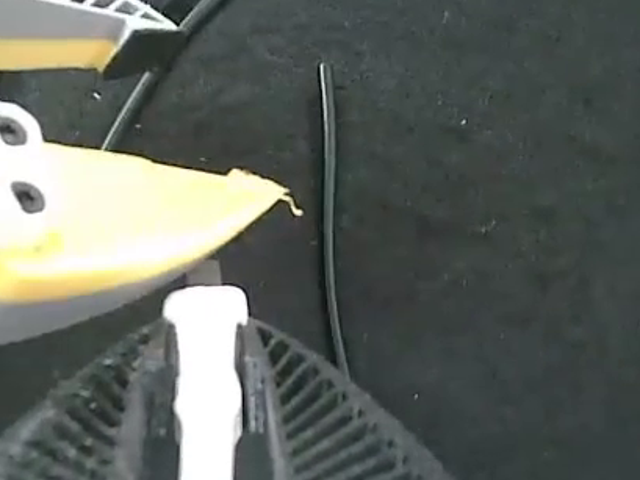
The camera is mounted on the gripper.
### I want to know how far the spot at 501,418 is from the camera. Reply in plain English.
About 21.3 cm from the camera.

### I want to know how far the spot at 631,424 is from the camera. Reply in plain English.
About 22.2 cm from the camera.

### I want to know how far the spot at 210,236 is from the camera. Reply in plain English.
About 11.8 cm from the camera.

### I want to know how far the spot at 163,219 is from the camera. Reply in plain English.
About 11.0 cm from the camera.

### I want to know how far the spot at 125,3 is from the camera. Reply in plain English.
About 13.2 cm from the camera.

### I want to know how far the spot at 388,286 is from the camera. Reply in plain English.
About 20.9 cm from the camera.

